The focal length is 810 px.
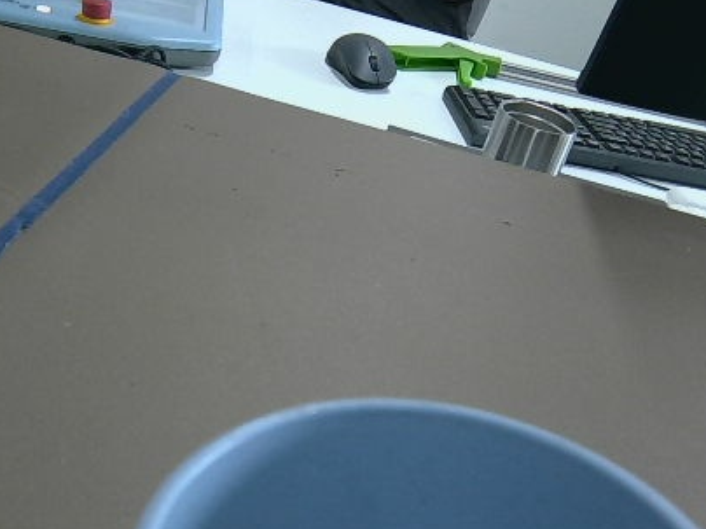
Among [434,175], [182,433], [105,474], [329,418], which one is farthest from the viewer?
[434,175]

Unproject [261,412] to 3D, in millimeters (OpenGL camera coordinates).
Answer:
(-33, -53, -286)

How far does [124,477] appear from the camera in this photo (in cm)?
24.6

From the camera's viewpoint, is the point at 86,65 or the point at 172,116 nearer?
the point at 172,116

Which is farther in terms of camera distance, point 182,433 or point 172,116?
point 172,116

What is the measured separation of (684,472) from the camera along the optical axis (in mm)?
318

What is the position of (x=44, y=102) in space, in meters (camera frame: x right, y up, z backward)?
(-0.175, 0.092, -0.457)

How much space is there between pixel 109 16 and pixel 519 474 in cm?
75.4

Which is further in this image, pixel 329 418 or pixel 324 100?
pixel 324 100

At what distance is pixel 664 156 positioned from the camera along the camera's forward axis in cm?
90.1

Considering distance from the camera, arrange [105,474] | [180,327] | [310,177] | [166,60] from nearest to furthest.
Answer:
[105,474]
[180,327]
[310,177]
[166,60]

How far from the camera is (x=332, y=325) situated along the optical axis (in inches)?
13.49

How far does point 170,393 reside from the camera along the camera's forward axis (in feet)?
0.93

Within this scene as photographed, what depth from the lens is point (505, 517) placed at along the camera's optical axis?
14.0 cm

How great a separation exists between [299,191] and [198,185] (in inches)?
2.22

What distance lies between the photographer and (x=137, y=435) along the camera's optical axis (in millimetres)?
262

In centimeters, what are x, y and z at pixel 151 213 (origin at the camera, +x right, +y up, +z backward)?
(-9.6, 2.4, -38.3)

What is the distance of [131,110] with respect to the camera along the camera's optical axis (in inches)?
18.74

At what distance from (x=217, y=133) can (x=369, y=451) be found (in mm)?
365

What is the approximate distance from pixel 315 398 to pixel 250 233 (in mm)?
119

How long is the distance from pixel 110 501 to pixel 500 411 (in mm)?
158

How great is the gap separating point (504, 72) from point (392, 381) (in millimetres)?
832

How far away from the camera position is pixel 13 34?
20.84 inches
